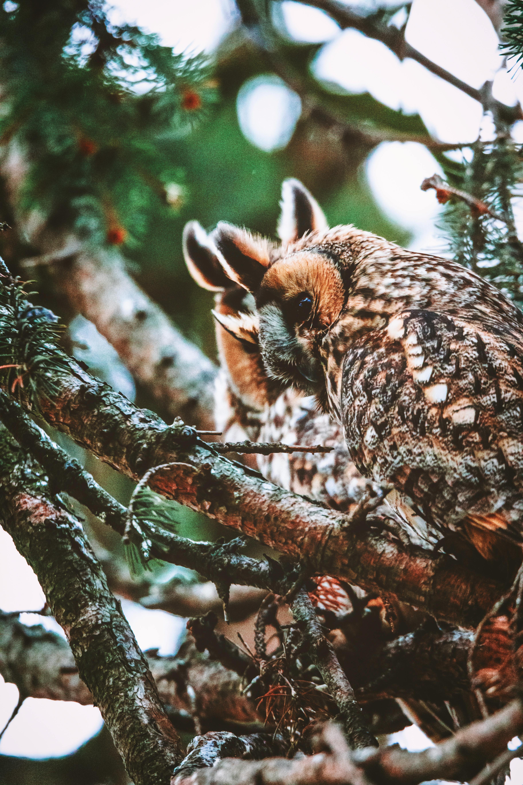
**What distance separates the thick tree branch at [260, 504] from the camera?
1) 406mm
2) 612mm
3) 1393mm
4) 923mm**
1) 406mm

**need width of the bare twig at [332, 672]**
11mm

